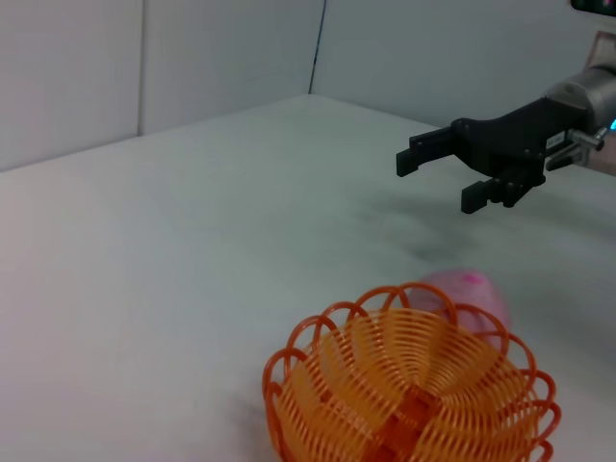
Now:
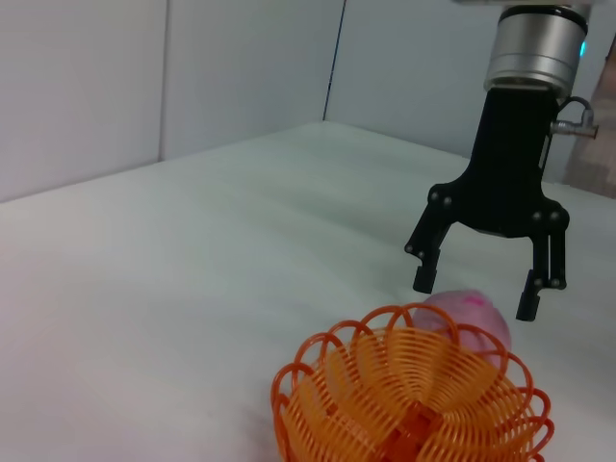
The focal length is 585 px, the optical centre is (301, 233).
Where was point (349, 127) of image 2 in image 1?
[337, 102]
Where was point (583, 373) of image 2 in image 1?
[583, 352]
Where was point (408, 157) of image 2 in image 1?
[397, 132]
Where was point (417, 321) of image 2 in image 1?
[413, 302]
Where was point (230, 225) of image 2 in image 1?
[215, 204]
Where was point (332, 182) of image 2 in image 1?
[320, 158]
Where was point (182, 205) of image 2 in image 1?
[164, 183]
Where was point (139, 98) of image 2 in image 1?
[116, 71]
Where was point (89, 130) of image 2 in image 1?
[64, 104]
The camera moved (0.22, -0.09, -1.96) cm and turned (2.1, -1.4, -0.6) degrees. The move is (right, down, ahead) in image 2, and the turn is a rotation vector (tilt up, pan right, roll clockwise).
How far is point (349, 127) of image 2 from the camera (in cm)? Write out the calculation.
Match in image 1: (337, 102)
Lens distortion: small
Without the rotation = (337, 102) rotated by (-2.1, 1.4, 0.6) degrees = (352, 125)
Shift in x = 352 − 349 = 3 px, too small to triangulate
Estimated depth ≈ 93.9 cm
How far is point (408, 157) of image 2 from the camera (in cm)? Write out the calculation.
Match in image 1: (397, 132)
Lens distortion: small
Without the rotation = (397, 132) rotated by (-2.1, 1.4, 0.6) degrees = (412, 155)
Shift in x = 412 − 408 = 4 px, too small to triangulate
Estimated depth ≈ 83.3 cm
